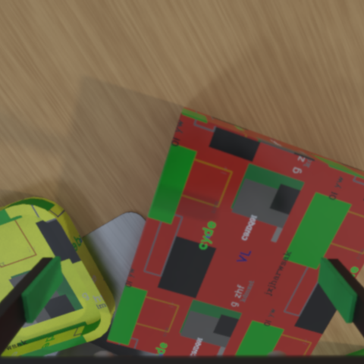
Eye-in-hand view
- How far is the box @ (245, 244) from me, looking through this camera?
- around 6.1in
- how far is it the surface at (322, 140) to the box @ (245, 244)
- around 3.2in
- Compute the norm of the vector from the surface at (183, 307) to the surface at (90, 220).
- around 3.2in
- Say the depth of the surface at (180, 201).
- around 5.8in
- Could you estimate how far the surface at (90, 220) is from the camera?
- around 7.9in
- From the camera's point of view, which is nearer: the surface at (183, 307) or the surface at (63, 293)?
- the surface at (183, 307)
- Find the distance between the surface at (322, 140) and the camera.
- around 7.0in
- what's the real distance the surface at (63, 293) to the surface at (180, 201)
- around 4.9in
